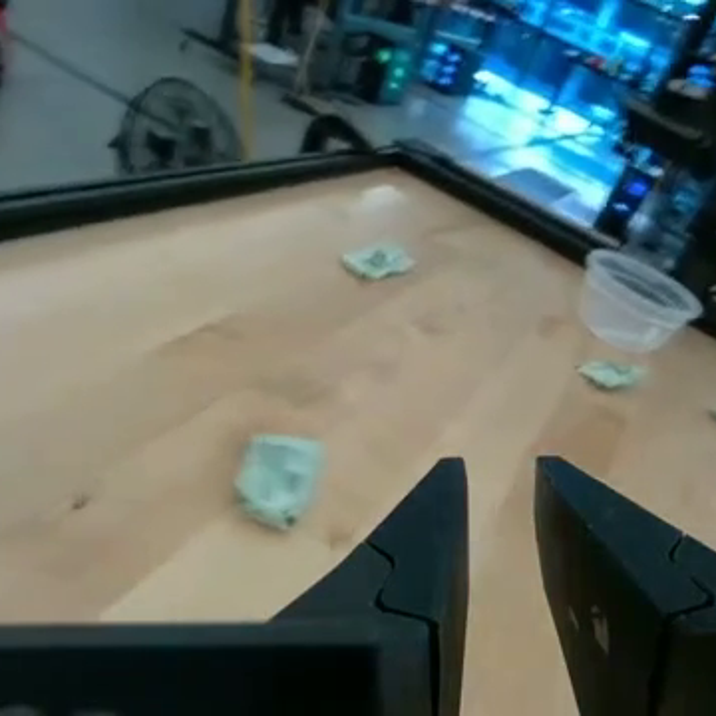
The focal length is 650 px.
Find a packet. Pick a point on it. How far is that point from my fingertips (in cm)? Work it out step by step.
Where the fingertips would meet: pixel (496, 478), depth ~ 11.0 cm
Packet: pixel (279, 478), depth ~ 28.0 cm
Ahead = object depth - fingertip depth = 28.0 - 11.0 = 17.0 cm
Right of the fingertips ~ -7.9 cm
Down from the fingertips ~ 3.0 cm
Distance = sqrt(ahead**2 + right**2 + down**2) = sqrt(17.0**2 + (-7.9)**2 + 3.0**2) = 19.0 cm
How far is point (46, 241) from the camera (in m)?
0.36
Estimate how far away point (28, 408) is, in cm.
26.1
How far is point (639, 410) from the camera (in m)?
0.47
